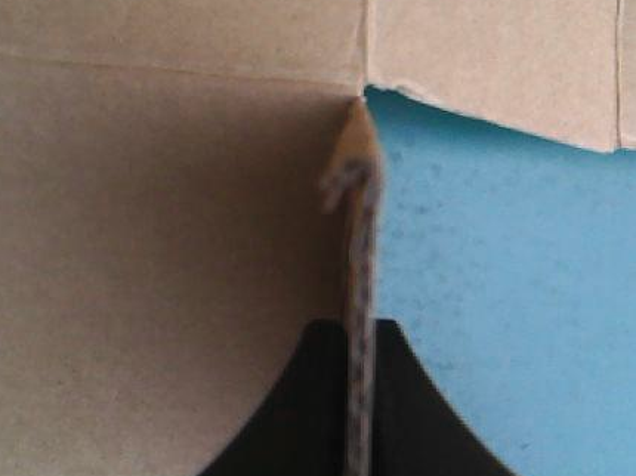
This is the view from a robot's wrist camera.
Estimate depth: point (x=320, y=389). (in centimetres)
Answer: 9.6 cm
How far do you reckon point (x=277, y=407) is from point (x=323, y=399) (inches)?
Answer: 0.2 in
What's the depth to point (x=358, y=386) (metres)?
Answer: 0.106 m
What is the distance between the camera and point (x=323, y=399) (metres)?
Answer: 0.093 m
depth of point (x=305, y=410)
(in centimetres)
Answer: 9.1 cm
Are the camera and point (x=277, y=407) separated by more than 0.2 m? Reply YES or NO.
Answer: NO
